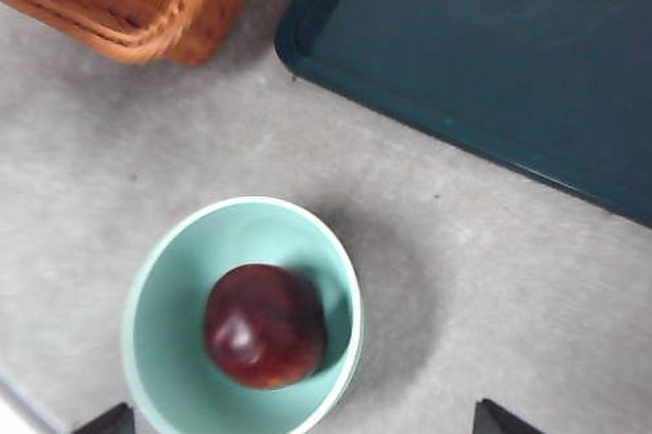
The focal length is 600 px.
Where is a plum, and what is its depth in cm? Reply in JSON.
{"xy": [264, 325], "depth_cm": 26.6}
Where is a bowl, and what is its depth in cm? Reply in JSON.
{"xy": [167, 360], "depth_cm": 30.0}
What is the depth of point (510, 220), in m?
0.29
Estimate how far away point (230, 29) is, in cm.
38.6
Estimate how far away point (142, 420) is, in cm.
34.3
